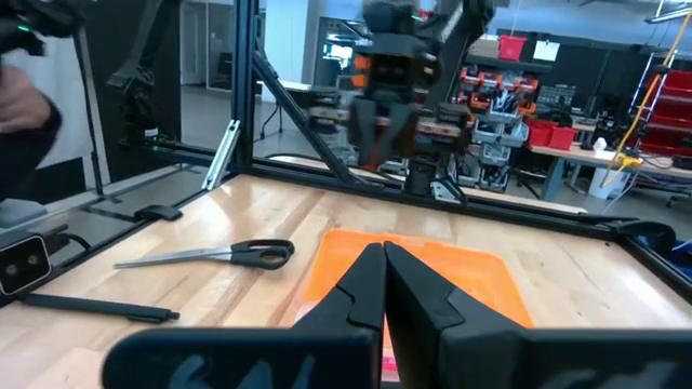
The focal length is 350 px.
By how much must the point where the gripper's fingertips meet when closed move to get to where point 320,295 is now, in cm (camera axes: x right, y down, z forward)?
(-3.9, 8.6, 26.1)

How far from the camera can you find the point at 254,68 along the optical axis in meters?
0.646

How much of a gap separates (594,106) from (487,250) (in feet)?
13.012

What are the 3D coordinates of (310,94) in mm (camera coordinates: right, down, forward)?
(-45, -123, 425)

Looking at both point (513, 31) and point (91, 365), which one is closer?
point (91, 365)

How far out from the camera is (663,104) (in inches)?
120.81

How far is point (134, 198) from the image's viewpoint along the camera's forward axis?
2400 mm

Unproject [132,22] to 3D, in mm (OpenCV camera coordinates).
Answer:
(-1493, -1207, 2407)

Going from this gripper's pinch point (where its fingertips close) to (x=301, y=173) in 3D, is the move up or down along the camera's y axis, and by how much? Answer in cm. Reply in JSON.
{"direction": "up", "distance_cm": 6.4}

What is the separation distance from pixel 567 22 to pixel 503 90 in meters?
2.714

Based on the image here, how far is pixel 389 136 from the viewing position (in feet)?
1.187

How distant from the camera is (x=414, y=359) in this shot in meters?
0.072

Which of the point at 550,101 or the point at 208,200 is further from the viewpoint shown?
the point at 550,101

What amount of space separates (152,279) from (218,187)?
281 mm

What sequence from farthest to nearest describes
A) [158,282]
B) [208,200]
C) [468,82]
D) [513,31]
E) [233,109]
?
[513,31]
[468,82]
[233,109]
[208,200]
[158,282]

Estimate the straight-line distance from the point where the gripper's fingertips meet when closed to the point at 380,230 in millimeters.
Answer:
438

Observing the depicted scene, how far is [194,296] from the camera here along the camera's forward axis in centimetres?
34.7

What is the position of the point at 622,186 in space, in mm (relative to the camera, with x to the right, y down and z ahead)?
(2465, -87, 3118)

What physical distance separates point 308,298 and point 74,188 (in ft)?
8.382

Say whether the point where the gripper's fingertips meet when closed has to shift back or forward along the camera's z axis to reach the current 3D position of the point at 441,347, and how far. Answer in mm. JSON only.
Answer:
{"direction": "back", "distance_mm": 53}

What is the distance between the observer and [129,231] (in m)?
0.446

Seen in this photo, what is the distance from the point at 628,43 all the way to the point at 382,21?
470.0cm

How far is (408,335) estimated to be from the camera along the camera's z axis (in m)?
0.076

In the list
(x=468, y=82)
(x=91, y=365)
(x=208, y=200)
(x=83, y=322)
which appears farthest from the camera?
(x=468, y=82)

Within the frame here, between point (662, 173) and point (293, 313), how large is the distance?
7.937 ft

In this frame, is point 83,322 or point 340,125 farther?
point 340,125

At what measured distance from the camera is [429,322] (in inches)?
2.44
